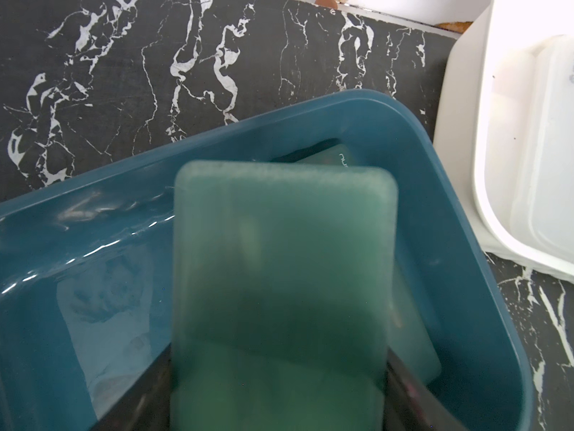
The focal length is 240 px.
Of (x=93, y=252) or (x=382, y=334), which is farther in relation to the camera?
(x=93, y=252)

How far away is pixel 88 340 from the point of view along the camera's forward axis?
0.590 ft

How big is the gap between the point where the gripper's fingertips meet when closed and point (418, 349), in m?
0.161

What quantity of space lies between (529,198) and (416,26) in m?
0.212

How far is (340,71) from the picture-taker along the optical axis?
25.3cm

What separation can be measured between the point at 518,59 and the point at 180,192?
0.364 metres

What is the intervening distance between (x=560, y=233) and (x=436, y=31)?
0.776 feet

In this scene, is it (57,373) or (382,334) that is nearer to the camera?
(382,334)

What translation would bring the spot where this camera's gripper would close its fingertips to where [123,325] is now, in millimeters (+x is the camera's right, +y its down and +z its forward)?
(-124, 33, 89)

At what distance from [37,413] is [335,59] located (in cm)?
37.8

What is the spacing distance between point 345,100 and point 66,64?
24.4cm

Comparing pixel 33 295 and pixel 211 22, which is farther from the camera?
pixel 211 22

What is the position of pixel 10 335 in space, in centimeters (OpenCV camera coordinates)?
(-19.7, 8.0, 16.4)

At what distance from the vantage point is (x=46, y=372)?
171 millimetres

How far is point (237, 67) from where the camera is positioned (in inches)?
9.10

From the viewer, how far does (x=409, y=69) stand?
0.890ft

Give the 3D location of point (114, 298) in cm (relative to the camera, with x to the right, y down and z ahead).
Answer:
(-13.7, 6.1, 18.6)

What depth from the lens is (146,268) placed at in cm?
19.1

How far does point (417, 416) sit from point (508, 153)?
26.8 cm

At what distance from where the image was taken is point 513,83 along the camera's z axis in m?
0.254

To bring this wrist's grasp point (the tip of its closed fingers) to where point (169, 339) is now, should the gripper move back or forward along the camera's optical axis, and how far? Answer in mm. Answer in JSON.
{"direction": "forward", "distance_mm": 92}

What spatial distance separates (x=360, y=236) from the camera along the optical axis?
74 millimetres

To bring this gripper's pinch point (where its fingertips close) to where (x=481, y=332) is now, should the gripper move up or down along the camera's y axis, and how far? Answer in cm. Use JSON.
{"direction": "down", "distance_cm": 3.0}

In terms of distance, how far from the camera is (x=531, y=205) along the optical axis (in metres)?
0.218

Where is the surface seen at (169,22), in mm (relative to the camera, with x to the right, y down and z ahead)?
(-114, -175, 223)

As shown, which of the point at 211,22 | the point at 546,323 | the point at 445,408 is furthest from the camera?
the point at 546,323

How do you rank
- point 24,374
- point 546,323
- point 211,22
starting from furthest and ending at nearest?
point 546,323 → point 211,22 → point 24,374
